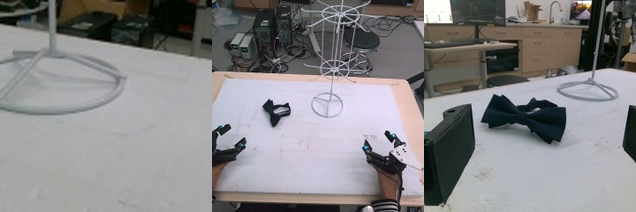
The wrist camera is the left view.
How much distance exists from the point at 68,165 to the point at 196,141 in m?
0.090

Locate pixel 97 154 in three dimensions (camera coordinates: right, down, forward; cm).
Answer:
(-0.5, 3.0, 24.9)

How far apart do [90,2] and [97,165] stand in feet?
7.112

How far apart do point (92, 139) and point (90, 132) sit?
11mm

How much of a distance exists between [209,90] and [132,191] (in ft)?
0.548

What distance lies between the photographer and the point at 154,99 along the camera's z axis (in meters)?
0.329

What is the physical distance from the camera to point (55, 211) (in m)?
0.200

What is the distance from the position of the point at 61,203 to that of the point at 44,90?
14.9cm

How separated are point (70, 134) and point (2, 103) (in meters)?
0.068

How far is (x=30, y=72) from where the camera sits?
1.224ft

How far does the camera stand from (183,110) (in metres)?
0.313

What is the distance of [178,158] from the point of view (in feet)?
0.821

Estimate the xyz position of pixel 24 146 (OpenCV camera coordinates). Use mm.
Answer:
(-52, 26, 252)

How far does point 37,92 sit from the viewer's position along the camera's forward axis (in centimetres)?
33.3

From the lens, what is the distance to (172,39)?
2.820 meters

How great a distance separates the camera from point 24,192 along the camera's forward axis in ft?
0.693

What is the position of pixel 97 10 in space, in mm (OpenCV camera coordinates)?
(-49, -567, 2319)

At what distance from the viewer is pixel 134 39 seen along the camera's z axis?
5.671 feet
